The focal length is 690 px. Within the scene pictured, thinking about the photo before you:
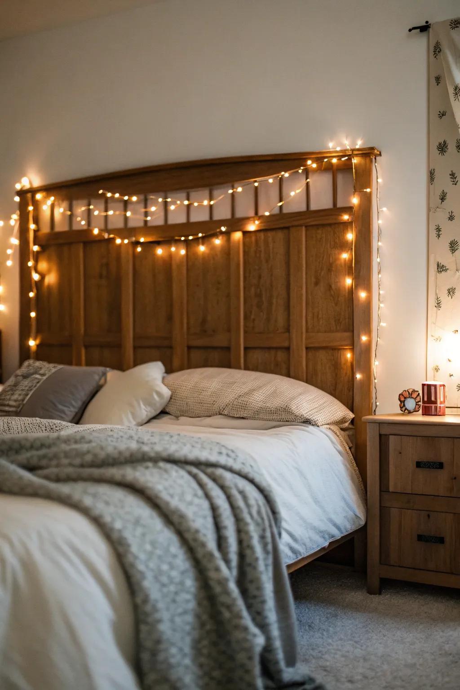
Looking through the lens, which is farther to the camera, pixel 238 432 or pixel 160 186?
pixel 160 186

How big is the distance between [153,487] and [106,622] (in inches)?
13.6

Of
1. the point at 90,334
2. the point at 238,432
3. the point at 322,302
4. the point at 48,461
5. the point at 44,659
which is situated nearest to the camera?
the point at 44,659

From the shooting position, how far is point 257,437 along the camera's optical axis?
2420mm

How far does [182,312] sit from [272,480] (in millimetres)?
1429

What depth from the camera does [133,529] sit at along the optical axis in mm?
1479

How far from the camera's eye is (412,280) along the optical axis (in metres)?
2.97

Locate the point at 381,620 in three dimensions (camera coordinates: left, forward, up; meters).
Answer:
(-0.51, 2.34, -0.94)

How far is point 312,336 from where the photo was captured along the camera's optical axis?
310 cm

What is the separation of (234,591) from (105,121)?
2.91 meters

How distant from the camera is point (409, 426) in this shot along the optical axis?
2.60 metres

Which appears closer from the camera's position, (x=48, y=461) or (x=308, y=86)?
(x=48, y=461)

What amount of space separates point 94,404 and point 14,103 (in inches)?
82.7

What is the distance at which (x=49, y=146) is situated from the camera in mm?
3932

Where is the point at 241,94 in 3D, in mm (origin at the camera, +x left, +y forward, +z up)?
(-56, 3354, 1220)

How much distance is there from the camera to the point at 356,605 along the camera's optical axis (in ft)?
8.21

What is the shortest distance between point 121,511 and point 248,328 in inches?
72.7

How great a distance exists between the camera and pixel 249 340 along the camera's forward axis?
3.25 metres

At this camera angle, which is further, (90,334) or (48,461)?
(90,334)

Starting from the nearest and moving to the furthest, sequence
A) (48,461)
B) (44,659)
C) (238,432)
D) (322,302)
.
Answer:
(44,659), (48,461), (238,432), (322,302)

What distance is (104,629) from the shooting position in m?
1.31

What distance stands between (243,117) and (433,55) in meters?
0.91

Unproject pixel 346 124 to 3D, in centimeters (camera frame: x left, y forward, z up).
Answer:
(-52, 310, 99)
